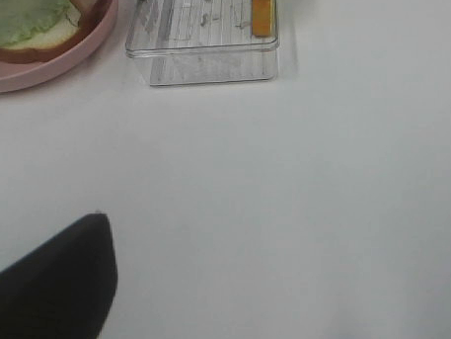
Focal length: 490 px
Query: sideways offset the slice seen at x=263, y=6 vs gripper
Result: Left: 20 mm
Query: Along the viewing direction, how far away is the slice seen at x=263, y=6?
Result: Around 461 mm
